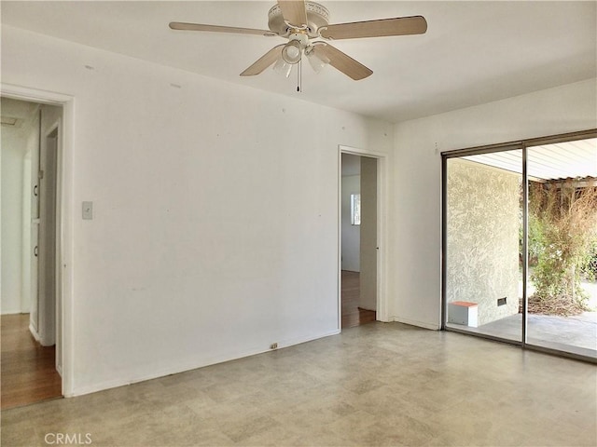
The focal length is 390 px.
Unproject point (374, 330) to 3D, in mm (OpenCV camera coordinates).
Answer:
(896, 1258, 4562)

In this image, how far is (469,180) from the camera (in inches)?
189

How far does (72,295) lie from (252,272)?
58.9 inches

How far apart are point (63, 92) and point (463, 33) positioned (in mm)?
2793

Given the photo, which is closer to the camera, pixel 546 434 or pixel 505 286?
pixel 546 434

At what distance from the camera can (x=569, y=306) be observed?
3906 millimetres

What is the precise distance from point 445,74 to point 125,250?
3029mm

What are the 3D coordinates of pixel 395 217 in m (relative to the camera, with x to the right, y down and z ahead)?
(1.26, -0.08, 5.07)

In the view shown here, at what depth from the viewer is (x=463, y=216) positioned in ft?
15.9

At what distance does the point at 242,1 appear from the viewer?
224 centimetres

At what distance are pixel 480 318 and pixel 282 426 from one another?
342 centimetres

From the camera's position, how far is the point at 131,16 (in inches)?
95.1

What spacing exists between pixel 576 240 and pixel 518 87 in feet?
5.25

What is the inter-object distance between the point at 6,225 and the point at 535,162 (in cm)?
657

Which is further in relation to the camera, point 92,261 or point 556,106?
point 556,106

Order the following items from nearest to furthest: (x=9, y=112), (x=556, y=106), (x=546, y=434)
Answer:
(x=546, y=434)
(x=556, y=106)
(x=9, y=112)

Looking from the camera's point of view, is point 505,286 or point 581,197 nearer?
point 581,197

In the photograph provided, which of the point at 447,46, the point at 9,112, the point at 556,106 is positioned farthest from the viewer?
the point at 9,112

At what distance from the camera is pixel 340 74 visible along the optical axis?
3346 mm

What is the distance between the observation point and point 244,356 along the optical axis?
362 centimetres

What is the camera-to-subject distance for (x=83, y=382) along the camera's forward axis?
110 inches

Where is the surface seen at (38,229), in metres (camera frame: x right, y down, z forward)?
(-2.77, 0.06, 4.12)

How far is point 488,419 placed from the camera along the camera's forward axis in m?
2.46
